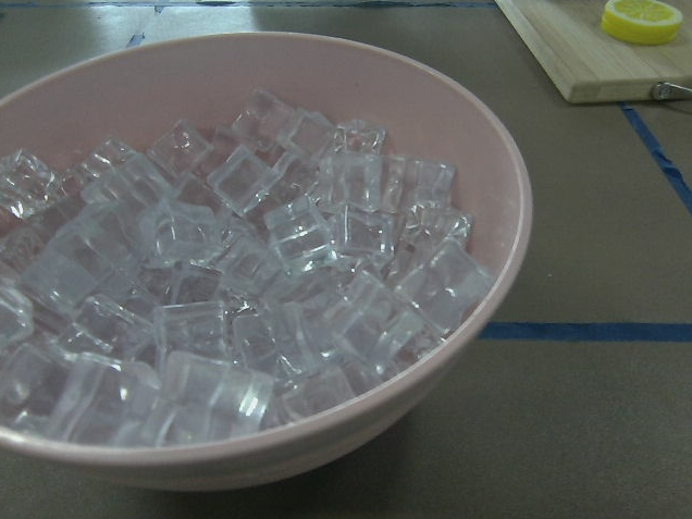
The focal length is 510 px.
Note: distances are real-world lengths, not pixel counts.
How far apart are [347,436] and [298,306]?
57 mm

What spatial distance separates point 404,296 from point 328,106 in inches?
4.72

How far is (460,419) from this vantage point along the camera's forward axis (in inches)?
8.17

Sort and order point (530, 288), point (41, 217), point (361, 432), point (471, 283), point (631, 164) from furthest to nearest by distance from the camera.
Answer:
point (631, 164), point (530, 288), point (41, 217), point (471, 283), point (361, 432)

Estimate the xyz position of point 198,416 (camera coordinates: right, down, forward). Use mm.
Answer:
(-38, 41, 131)

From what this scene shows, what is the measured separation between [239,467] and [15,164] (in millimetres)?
152

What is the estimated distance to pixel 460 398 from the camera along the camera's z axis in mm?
214

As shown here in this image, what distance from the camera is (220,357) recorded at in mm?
158

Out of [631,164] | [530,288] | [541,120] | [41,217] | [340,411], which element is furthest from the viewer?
[541,120]

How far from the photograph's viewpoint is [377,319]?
0.158m

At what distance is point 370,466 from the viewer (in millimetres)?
195

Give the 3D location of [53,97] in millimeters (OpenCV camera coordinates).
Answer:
(-120, -67, 208)

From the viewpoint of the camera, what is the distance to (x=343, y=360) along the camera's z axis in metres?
0.156

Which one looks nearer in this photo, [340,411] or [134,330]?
[340,411]

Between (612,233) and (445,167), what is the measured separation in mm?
134

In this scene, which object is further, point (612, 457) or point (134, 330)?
point (612, 457)

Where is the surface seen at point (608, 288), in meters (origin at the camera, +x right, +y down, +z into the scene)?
(0.132, 0.015, 0.255)

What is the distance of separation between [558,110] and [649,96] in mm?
72

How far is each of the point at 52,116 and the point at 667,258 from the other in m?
0.304

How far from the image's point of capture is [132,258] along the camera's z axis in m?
0.187

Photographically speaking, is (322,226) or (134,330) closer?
(134,330)

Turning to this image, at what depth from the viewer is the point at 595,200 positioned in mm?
302

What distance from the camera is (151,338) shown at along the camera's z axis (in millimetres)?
164
